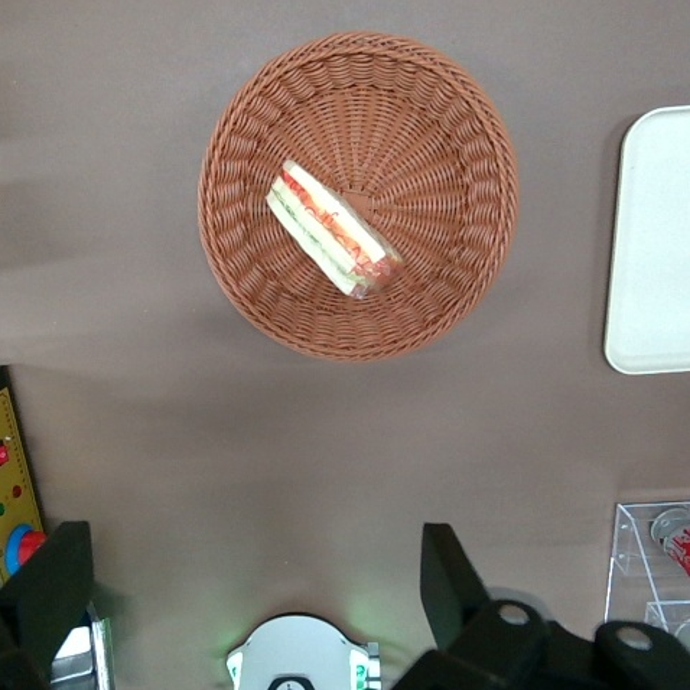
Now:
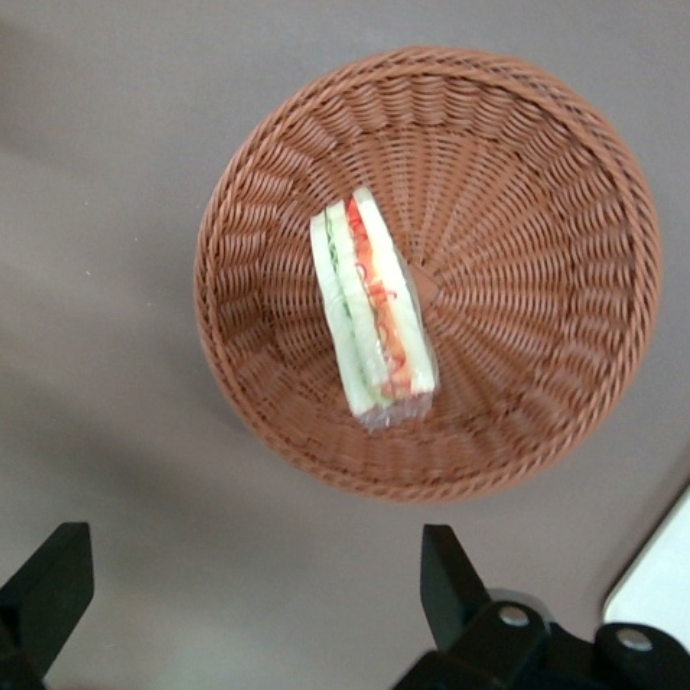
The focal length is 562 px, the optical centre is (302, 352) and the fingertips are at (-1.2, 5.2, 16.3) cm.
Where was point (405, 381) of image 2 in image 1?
[366, 259]
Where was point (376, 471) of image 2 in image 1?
[393, 335]
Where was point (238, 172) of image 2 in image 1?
[206, 193]
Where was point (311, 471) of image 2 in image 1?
[350, 357]
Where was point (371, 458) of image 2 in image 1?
[386, 329]
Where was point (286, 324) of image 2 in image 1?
[286, 274]
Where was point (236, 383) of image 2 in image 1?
[274, 326]
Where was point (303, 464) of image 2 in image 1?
[343, 355]
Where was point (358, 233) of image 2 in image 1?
[298, 189]
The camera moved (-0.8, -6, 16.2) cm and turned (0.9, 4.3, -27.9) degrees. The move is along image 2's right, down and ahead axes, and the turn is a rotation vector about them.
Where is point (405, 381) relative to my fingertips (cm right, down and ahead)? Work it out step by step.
In image 1: (366, 259)
Lens distortion: small
With the camera's turn undone = (366, 259) rotated by (-0.9, -4.3, 27.9) degrees = (359, 299)
Parallax in y = 299 - 381 = -82 px
Pixels from centre = 299 - 352 = -53 px
Depth = (focal length * move down - pixels from centre * move ahead) / parallax = (562 * (-6) - (-53) * 16.2) / (-82) = (-3372 - (-858.6)) / (-82) = -2513.4 / (-82) = 30.7 cm
Right of the camera = (x - centre x) * depth / focal length = (405 - 302) * 30.7 / 562 = 5.6 cm
Down from the camera = (y - centre y) * depth / focal length = (381 - 352) * 30.7 / 562 = 1.6 cm
Offset = (right, down, depth) - fingertips = (5.6, 1.6, 30.7) - (-1.2, 5.2, 16.3) = (6.8, -3.6, 14.4) cm
If I closed now, would that point be between the fingertips? no
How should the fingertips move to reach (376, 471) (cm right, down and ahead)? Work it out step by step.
In image 1: (393, 335)
Lens distortion: small
With the camera's turn undone = (393, 335) rotated by (-0.9, -4.3, 27.9) degrees = (347, 378)
Parallax in y = 378 - 471 = -93 px
Pixels from centre = 378 - 352 = 26 px
Depth = (focal length * move down - pixels from centre * move ahead) / parallax = (562 * (-6) - 26 * 16.2) / (-93) = (-3372 - 421.2) / (-93) = -3793.2 / (-93) = 40.8 cm
Right of the camera = (x - centre x) * depth / focal length = (376 - 302) * 40.8 / 562 = 5.4 cm
Down from the camera = (y - centre y) * depth / focal length = (471 - 352) * 40.8 / 562 = 8.6 cm
Offset = (right, down, depth) - fingertips = (5.4, 8.6, 40.8) - (-1.2, 5.2, 16.3) = (6.6, 3.4, 24.5) cm
If I closed now, would that point be between the fingertips? no
